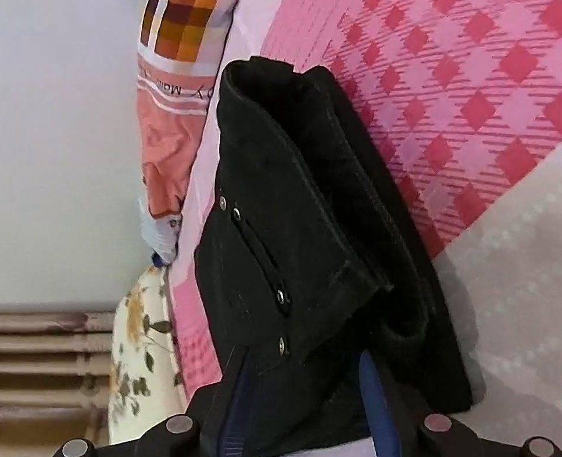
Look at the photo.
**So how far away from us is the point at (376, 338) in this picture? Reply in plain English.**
Depth: 12.0 centimeters.

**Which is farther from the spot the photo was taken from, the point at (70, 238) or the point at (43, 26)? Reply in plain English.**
The point at (70, 238) is deeper.

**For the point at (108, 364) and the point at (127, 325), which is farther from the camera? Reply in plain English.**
The point at (108, 364) is deeper.

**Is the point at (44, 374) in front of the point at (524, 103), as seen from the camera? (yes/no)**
No.

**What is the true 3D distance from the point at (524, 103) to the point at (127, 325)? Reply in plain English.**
It comes to 108.4 centimeters.

